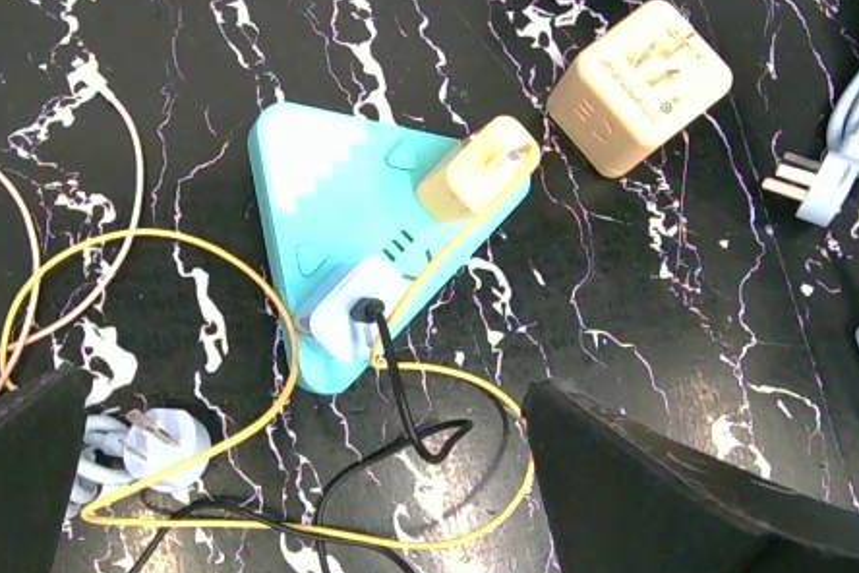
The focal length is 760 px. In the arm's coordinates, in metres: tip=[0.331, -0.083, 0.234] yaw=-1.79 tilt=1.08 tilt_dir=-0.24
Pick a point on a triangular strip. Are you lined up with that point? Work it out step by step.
Triangular strip: pixel (347, 202)
Where the gripper would land if lowered vertically: (294, 430)
Error right in the picture ≈ 0.022 m
Error up in the picture ≈ 0.101 m
Picture right, in the arm's axes = (cos(yaw), sin(yaw)) = (cos(-1.79), sin(-1.79)) = (-0.217, -0.976)
Picture up, in the arm's axes = (-sin(yaw), cos(yaw)) = (0.976, -0.217)
Move = error right × picture right + error up × picture up = 0.022 × (-0.217, -0.976) + 0.101 × (0.976, -0.217) = (0.094, -0.043) m
Target = tip + move = (0.331, -0.083) + (0.094, -0.043) = (0.425, -0.126) m
Length of the move = √(0.094² + (-0.043)²) = 0.103 m
Lined up (within 0.02 m)? 0.103 ≥ 0.02, so no
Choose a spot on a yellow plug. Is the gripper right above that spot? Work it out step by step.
Yellow plug: pixel (476, 171)
Where the gripper would land if lowered vertically: (294, 430)
Error right in the picture ≈ 0.072 m
Error up in the picture ≈ 0.103 m
Picture right, in the arm's axes = (cos(yaw), sin(yaw)) = (cos(-1.79), sin(-1.79)) = (-0.217, -0.976)
Picture up, in the arm's axes = (-sin(yaw), cos(yaw)) = (0.976, -0.217)
Move = error right × picture right + error up × picture up = 0.072 × (-0.217, -0.976) + 0.103 × (0.976, -0.217) = (0.085, -0.093) m
Target = tip + move = (0.331, -0.083) + (0.085, -0.093) = (0.416, -0.176) m
Length of the move = √(0.085² + (-0.093)²) = 0.126 m
Lined up (within 0.02 m)? 0.126 ≥ 0.02, so no
